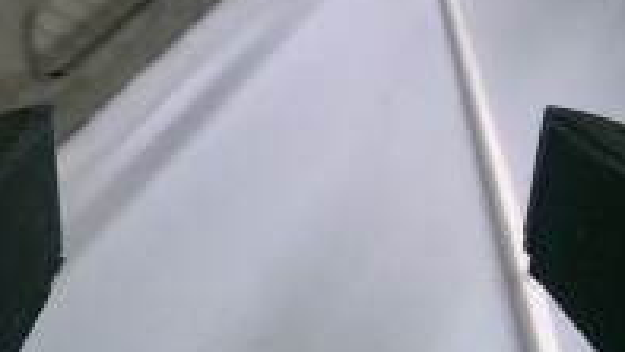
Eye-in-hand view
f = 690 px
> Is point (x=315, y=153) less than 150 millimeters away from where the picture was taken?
No
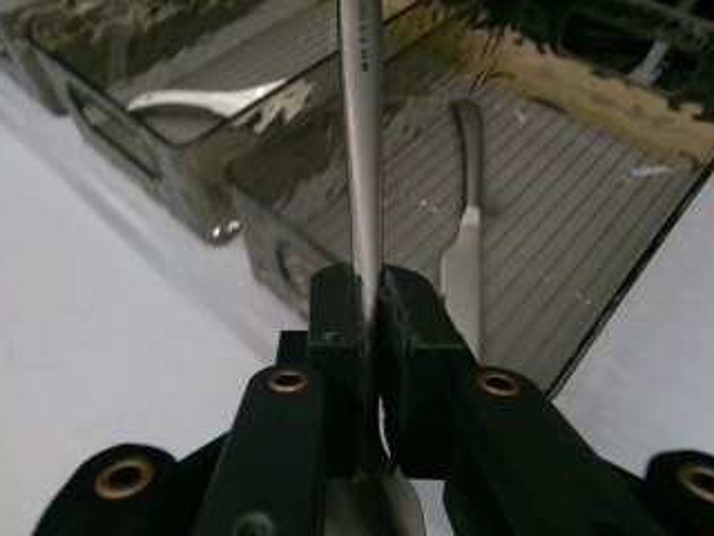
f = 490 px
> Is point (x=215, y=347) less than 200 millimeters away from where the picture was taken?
No
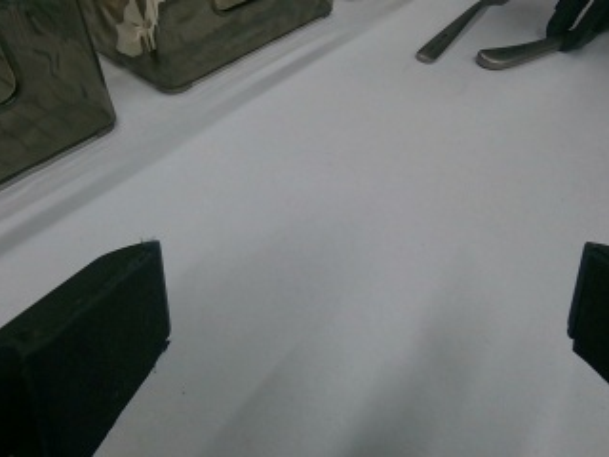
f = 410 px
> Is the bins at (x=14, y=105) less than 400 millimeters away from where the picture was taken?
Yes
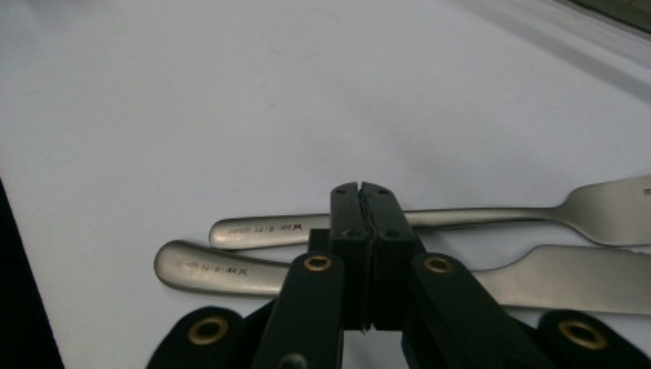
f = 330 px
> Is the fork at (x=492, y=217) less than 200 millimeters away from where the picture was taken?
Yes
